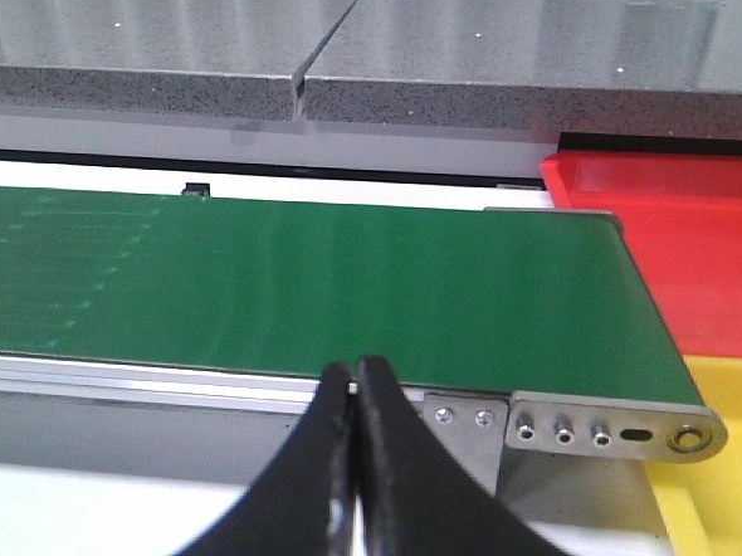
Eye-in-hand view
1. How far past the fingertips, in the pointing direction, is the yellow plastic tray seen at (717, 494)? [cm]
13.3
2. How far should you strafe to line up with the yellow plastic tray seen at (717, 494)? [cm] Use signs: + is right.
16.7
3. Robot, is the red plastic tray seen at (668, 230) under 20 cm from your finger tips?
no
